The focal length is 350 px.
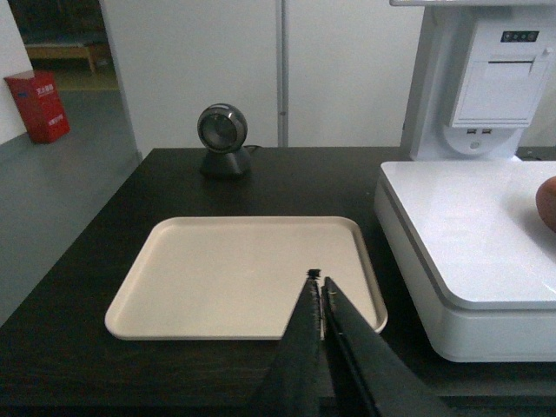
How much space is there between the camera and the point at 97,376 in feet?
1.070

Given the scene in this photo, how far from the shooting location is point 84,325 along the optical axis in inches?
14.75

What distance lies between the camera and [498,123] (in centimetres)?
52.8

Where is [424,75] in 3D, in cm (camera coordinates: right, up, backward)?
(21.7, 22.3, -54.9)

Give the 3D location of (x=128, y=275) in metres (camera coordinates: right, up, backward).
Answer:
(-0.191, -0.072, -0.419)

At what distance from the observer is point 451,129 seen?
0.552m

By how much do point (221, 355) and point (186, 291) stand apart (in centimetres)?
10.3

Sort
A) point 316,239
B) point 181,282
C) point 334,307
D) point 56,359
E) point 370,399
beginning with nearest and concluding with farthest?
1. point 370,399
2. point 334,307
3. point 56,359
4. point 181,282
5. point 316,239

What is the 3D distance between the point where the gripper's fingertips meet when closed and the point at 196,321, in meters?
0.309

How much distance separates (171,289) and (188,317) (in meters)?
0.053

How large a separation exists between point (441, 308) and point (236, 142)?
0.461 m

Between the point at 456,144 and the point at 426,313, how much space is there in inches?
13.60

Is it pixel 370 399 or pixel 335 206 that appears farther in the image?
pixel 335 206

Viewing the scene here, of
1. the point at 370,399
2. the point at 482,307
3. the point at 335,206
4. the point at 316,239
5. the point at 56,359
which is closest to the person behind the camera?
the point at 370,399

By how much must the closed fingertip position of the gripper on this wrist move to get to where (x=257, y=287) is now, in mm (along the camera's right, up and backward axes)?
(-44, -63, -322)

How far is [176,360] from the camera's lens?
0.339 meters

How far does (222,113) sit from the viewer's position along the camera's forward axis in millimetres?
617

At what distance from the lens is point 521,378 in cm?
31.8

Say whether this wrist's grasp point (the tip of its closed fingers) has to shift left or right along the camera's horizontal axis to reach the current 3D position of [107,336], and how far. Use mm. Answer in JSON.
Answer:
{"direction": "left", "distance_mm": 196}

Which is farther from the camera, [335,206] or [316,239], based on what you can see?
[335,206]

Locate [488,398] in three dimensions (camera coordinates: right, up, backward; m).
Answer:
(0.177, -0.161, -0.305)

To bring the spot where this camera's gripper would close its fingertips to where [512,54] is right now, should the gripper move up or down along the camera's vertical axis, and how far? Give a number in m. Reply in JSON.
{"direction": "up", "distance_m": 0.245}

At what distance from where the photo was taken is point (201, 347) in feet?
1.149

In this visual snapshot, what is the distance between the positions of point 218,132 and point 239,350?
16.28 inches

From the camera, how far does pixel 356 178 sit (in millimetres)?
655

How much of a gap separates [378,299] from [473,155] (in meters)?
0.341
